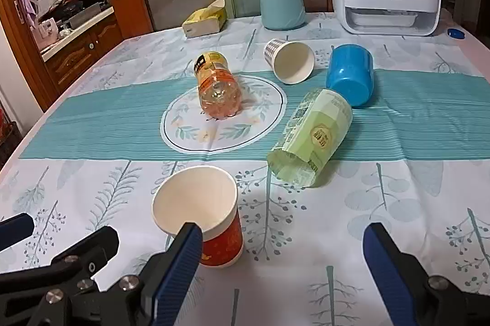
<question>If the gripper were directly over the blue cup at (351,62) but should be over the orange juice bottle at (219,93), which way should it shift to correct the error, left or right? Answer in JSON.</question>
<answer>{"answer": "left"}</answer>
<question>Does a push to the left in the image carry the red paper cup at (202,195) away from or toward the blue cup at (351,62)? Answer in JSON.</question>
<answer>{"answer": "away from"}</answer>
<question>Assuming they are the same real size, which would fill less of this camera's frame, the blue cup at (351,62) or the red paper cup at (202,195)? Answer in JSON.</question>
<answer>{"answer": "the blue cup"}</answer>
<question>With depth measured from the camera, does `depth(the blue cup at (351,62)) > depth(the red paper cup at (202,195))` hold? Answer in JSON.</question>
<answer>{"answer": "yes"}</answer>
